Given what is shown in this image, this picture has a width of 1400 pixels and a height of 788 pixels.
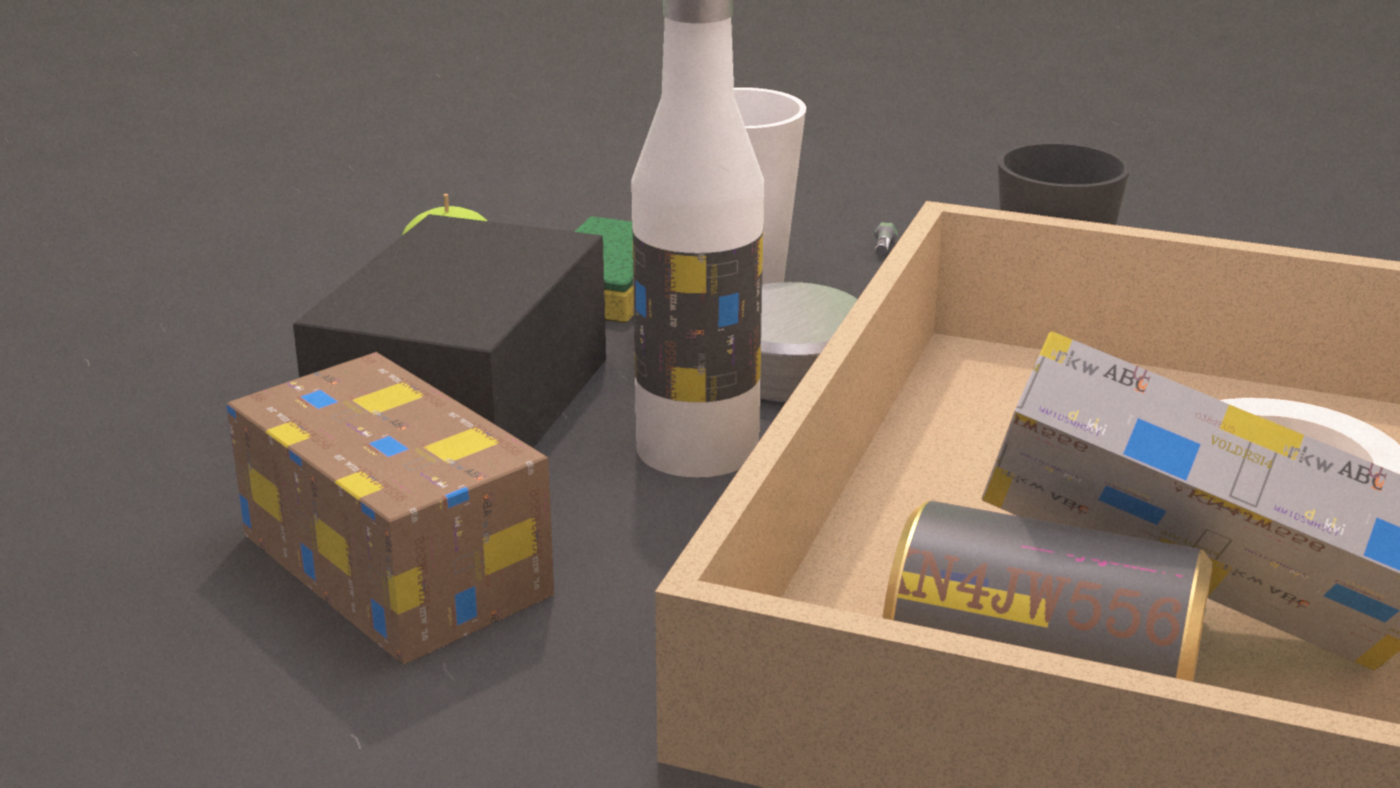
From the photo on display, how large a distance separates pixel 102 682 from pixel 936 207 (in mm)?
487

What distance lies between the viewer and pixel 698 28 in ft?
2.421

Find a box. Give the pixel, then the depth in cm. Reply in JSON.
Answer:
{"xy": [474, 317], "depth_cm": 80.8}

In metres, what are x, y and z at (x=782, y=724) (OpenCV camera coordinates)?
(0.029, 0.116, 0.609)

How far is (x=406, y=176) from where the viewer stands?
3.884 ft

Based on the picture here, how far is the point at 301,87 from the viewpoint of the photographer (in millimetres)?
1361

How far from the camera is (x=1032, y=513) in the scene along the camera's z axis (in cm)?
70.1

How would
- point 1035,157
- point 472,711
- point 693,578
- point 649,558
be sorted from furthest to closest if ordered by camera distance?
point 1035,157, point 649,558, point 472,711, point 693,578

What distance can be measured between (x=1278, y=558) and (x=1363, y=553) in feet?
0.118

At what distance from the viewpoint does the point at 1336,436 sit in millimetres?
804

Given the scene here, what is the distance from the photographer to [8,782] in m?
0.626

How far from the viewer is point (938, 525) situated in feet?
2.093

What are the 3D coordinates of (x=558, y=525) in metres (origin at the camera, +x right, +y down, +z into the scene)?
(-0.064, 0.059, 0.783)

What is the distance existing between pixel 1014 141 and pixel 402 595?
71.8 cm

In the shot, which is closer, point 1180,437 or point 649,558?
point 1180,437

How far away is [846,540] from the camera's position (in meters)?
0.766

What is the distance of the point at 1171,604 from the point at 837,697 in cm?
12.1

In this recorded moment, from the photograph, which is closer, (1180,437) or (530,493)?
(1180,437)
